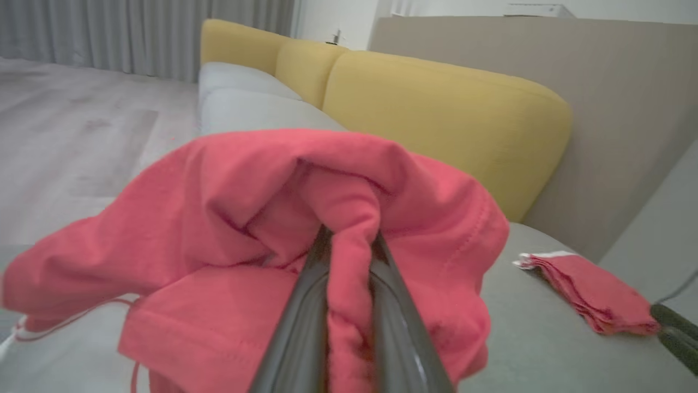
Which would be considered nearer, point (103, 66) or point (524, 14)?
point (524, 14)

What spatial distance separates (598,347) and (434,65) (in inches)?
33.81

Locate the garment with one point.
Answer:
(218, 207)

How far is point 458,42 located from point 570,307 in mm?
1103

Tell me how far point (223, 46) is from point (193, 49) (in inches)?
34.18

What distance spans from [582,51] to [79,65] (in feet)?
12.130

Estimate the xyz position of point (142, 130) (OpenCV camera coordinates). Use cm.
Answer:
(-114.3, -42.9, 143.1)

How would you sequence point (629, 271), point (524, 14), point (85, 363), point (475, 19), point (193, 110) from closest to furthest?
1. point (85, 363)
2. point (629, 271)
3. point (524, 14)
4. point (475, 19)
5. point (193, 110)

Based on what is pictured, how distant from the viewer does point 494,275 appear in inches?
15.11

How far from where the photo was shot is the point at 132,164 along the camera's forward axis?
1114 millimetres

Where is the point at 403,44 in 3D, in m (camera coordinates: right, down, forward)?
(0.284, -0.858, 1.377)

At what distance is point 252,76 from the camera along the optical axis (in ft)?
5.708

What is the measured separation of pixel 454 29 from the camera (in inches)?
43.21

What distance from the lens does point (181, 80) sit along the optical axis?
2783 mm

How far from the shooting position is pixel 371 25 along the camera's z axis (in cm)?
159.7

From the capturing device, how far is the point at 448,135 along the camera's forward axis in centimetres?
75.1

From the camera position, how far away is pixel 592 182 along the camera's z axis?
70.0cm

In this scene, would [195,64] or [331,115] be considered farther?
[195,64]
